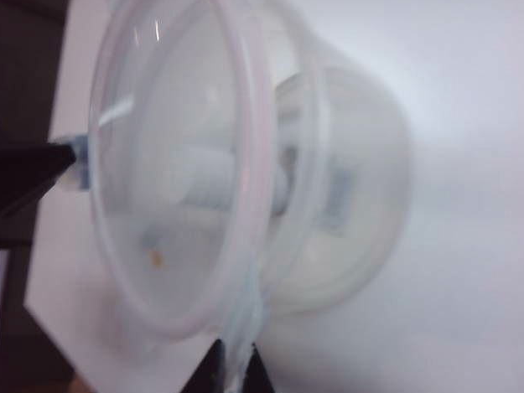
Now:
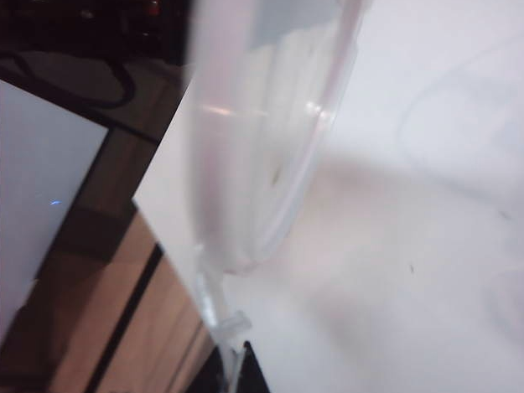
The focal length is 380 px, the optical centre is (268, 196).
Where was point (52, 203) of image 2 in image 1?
out of view
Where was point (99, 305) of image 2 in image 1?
out of view
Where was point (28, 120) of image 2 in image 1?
out of view
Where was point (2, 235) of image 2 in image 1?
out of view
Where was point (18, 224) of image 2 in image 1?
out of view
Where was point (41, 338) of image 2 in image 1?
out of view
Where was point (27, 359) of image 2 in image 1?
out of view
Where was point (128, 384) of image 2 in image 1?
out of view
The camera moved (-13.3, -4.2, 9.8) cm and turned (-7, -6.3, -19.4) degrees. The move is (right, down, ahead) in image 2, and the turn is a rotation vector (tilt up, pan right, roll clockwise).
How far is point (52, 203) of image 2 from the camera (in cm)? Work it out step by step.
In image 1: out of view, so can't triangulate
Estimated depth ~ 123.7 cm
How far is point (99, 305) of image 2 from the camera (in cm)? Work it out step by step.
In image 1: out of view, so can't triangulate
Estimated depth ~ 245.1 cm
